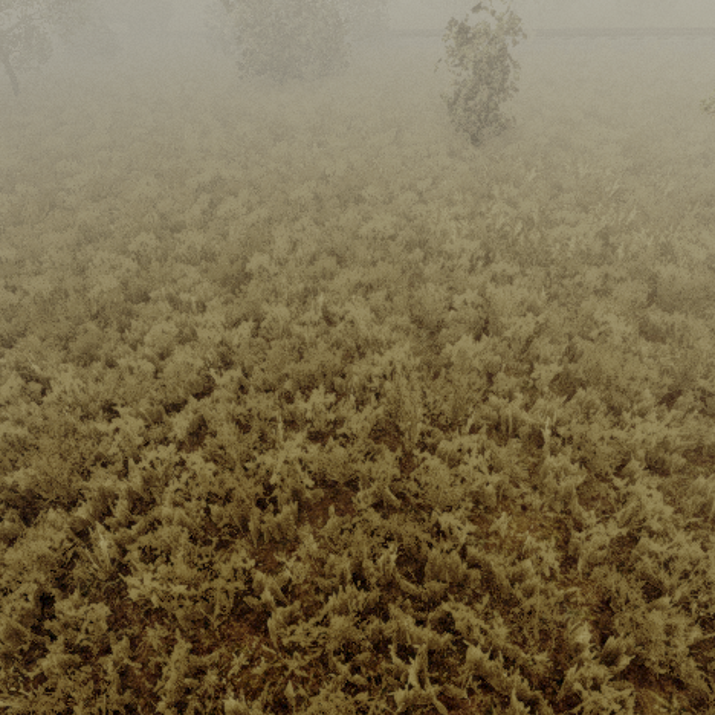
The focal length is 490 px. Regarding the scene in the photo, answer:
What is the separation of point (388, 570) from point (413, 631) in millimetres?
565

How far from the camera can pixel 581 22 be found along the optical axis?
102 feet

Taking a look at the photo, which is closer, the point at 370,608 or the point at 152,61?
the point at 370,608

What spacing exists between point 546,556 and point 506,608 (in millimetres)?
571

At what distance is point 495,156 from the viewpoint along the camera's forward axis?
12463 mm

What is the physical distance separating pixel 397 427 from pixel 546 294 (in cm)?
380

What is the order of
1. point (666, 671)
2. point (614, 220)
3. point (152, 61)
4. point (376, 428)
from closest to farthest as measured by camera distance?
1. point (666, 671)
2. point (376, 428)
3. point (614, 220)
4. point (152, 61)

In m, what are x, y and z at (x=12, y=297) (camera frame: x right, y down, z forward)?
(-6.02, -1.05, 8.16)

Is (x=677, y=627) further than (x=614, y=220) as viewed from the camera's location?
No

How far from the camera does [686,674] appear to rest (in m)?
3.84

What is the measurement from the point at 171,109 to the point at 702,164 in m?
18.7

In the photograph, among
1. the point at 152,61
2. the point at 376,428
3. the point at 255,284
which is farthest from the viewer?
the point at 152,61

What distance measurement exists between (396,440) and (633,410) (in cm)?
273

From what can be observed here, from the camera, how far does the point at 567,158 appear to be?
11.7m

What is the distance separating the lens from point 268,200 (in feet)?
37.5

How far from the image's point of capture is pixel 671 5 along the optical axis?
100ft

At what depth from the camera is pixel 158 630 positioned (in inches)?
166

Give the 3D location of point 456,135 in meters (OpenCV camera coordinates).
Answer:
(2.85, -6.56, 14.65)

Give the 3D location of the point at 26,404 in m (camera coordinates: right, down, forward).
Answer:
(-4.47, 0.62, 6.31)

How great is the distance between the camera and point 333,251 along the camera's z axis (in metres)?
9.82

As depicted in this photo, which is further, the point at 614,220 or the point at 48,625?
the point at 614,220

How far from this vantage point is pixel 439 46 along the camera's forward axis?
27.5 m
